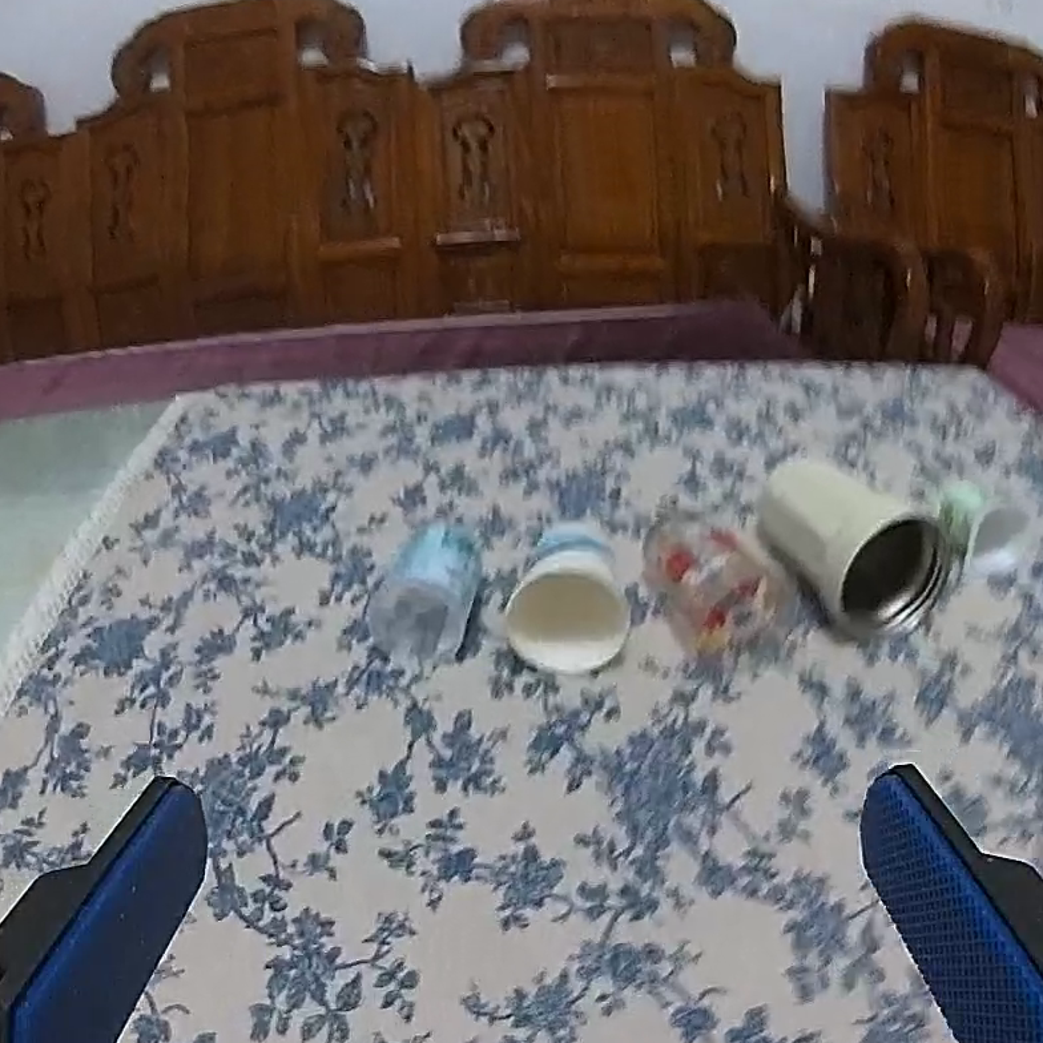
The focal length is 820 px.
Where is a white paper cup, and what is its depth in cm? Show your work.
Pixel: (571, 613)
Edges: (524, 575), (628, 630)
Apparent span = √((628 - 524)² + (630 - 575)²) = 118 px
True span ≈ 6.8 cm
Depth = focal length × true span / apparent span = 820 × 6.8 / 118 = 47.3 cm
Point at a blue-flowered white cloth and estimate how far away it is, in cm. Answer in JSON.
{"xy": [526, 962], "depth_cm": 32.2}
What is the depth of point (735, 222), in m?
1.461
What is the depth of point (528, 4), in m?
1.297
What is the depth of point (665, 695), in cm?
46.8
